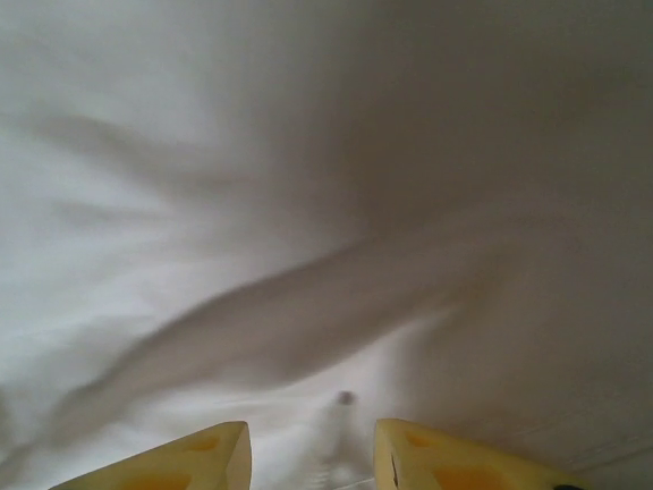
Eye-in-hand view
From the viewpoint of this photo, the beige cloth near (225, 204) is 12.0 centimeters away.
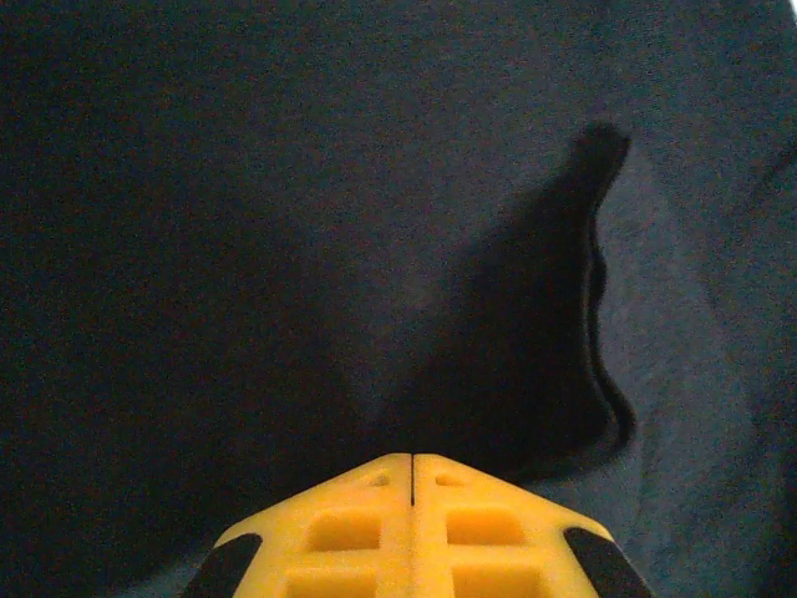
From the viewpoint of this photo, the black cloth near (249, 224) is 9.7 centimeters away.
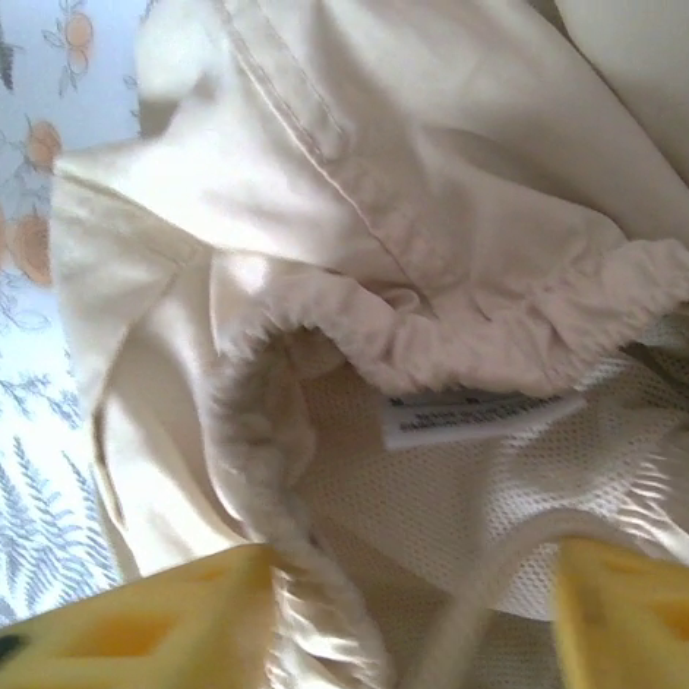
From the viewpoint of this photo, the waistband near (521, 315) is 11.0 centimeters away.
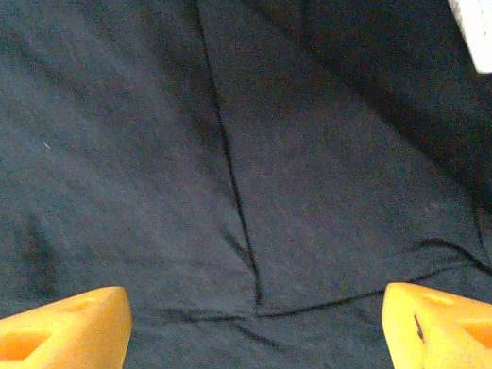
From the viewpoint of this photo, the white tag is 10.9 centimeters away.
